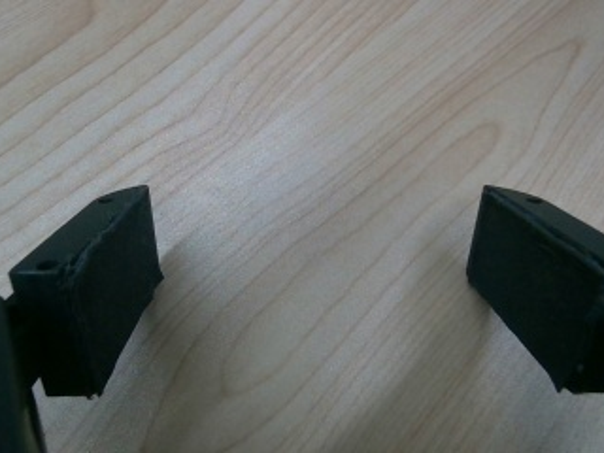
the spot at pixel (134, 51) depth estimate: 13 cm.
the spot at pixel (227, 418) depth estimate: 9 cm.
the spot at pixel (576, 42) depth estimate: 14 cm.
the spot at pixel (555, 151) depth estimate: 12 cm.
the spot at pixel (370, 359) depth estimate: 9 cm.
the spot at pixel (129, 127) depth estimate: 12 cm.
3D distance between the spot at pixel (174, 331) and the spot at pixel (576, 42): 15 cm.
